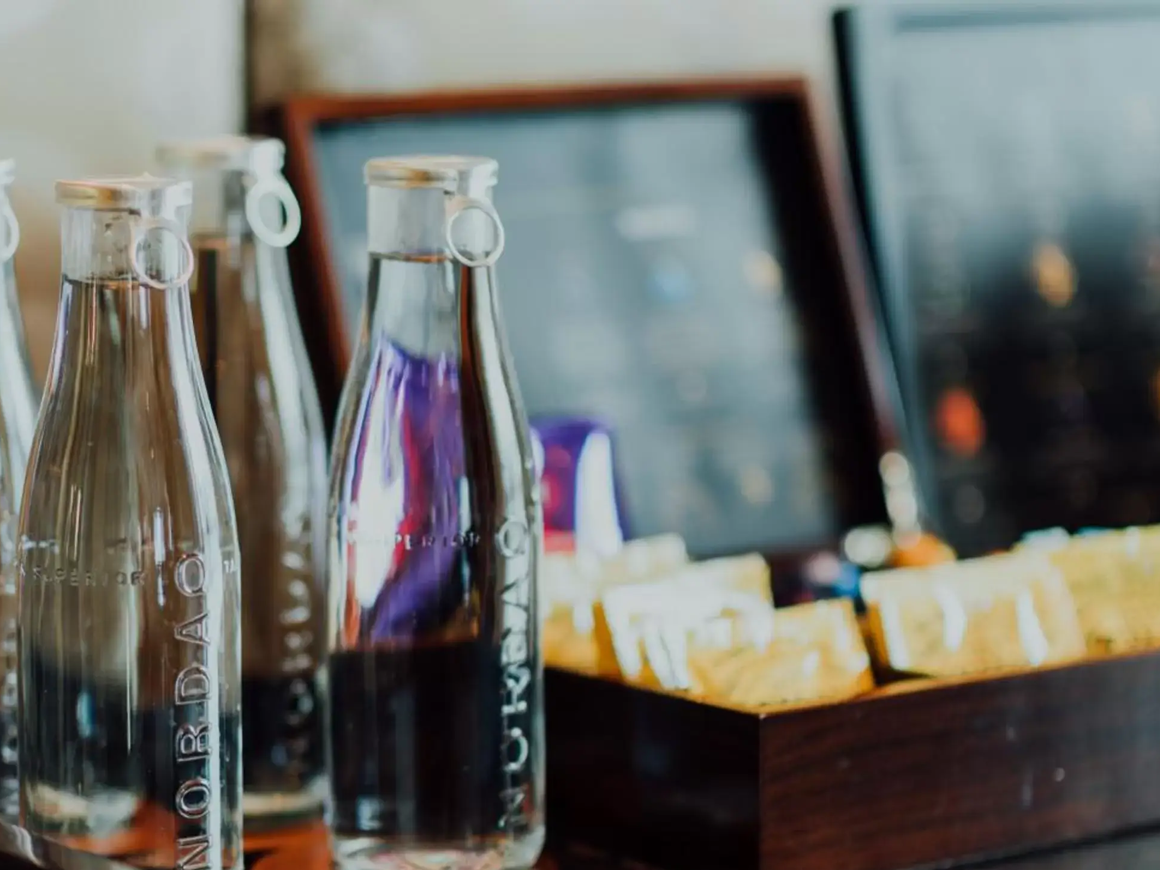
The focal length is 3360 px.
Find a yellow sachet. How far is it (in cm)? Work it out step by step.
Pixel: (971, 617)
Opposite edges: (866, 619), (1077, 614)
Size in pixels = sqrt((1077 - 866)^2 + (619 - 614)^2) = 211 px
Physical size ≈ 7.5 cm
Depth = focal length * physical size / size in pixels = 3360 * 7.5 / 211 = 119.4 cm
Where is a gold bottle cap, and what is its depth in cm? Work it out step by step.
Pixel: (125, 193)
Opposite edges: (53, 191), (188, 197)
Size in pixels = sqrt((188 - 53)^2 + (197 - 191)^2) = 135 px
Physical size ≈ 4.3 cm
Depth = focal length * physical size / size in pixels = 3360 * 4.3 / 135 = 107.0 cm
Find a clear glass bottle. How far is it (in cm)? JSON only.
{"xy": [435, 552], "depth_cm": 113.0}
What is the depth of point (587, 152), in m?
1.443
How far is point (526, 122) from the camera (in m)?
1.424
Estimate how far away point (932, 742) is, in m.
1.161
